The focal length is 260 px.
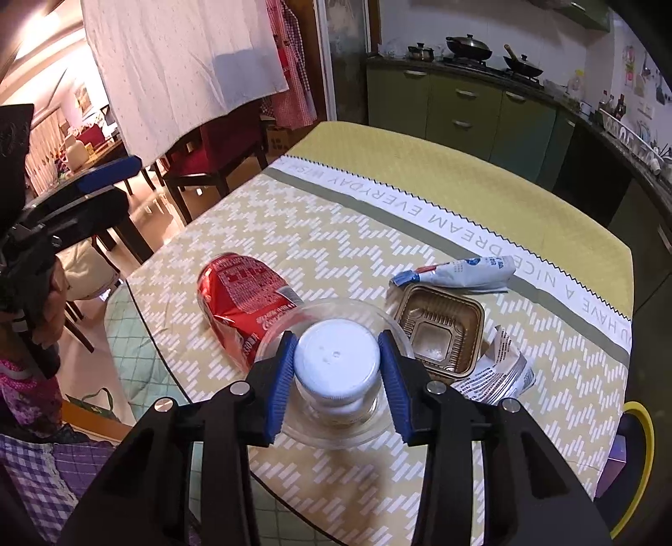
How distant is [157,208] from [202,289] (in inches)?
100.53

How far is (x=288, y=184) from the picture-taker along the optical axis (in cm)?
37.3

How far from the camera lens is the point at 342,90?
1.111 meters

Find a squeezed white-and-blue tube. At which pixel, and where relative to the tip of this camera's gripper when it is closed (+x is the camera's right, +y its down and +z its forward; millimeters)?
(462, 273), offset (115, -40, 83)

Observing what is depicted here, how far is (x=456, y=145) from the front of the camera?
4.724ft

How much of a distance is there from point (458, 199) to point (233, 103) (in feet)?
3.364

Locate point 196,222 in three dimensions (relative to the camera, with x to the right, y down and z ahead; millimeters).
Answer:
(-202, -81, 342)

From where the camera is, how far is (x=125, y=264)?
1.567 meters

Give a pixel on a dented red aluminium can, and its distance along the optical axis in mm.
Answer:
(246, 294), 184 mm

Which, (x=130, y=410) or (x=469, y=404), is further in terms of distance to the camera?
(x=130, y=410)

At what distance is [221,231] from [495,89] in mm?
1713

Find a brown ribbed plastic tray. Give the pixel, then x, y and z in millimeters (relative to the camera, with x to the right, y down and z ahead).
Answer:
(441, 328), at (95, 44, 208)

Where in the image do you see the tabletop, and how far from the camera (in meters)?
(482, 177), 0.324 meters

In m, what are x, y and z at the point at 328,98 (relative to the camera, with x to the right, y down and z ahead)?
(-0.018, -0.840, 1.010)

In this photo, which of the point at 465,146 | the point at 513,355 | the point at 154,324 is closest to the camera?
the point at 513,355

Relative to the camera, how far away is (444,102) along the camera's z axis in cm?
124.5

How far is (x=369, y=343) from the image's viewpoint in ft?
0.359

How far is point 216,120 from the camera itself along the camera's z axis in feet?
3.156

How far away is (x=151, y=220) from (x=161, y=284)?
2293 millimetres

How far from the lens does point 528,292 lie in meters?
0.216

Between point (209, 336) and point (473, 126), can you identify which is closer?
point (209, 336)
